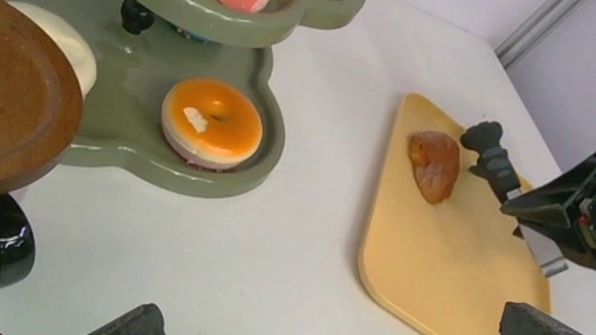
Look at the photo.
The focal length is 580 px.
**Question:** I'm wondering whether the orange-glazed donut at [212, 119] is less wide than 0.16 m.
**Answer:** Yes.

